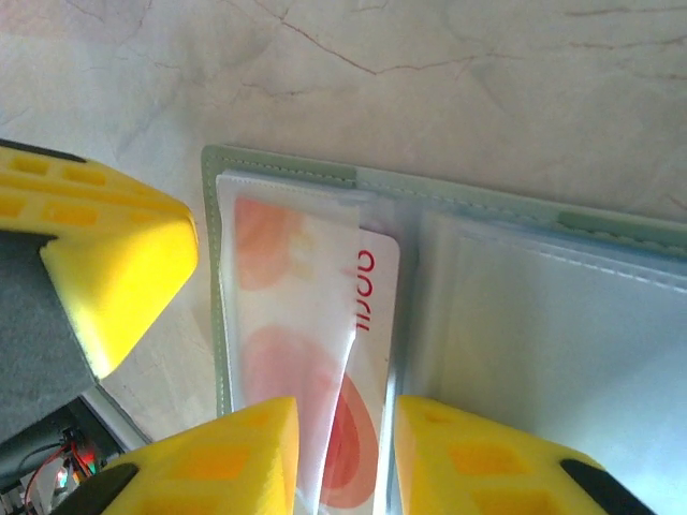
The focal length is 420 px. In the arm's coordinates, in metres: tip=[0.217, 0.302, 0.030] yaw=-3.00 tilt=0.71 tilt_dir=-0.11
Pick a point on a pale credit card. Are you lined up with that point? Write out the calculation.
Pale credit card: at (370, 300)
Going straight down, the gripper lands at: (377, 392)
Offset right in the image ~ -0.002 m
Offset up in the image ~ 0.023 m
Image right, in the arm's axes = (cos(yaw), sin(yaw)) = (cos(-3.00), sin(-3.00)) = (-0.990, -0.141)
Image up, in the arm's axes = (-sin(yaw), cos(yaw)) = (0.141, -0.990)
Move = offset right * image right + offset up * image up = -0.002 * (-0.990, -0.141) + 0.023 * (0.141, -0.990) = (0.005, -0.022) m
New position = tip + move = (0.217, 0.302) + (0.005, -0.022) = (0.222, 0.280) m
Distance to move = sqrt(0.005**2 + (-0.022)**2) = 0.023 m
Lined up (within 0.02 m)? 0.023 >= 0.02, so no
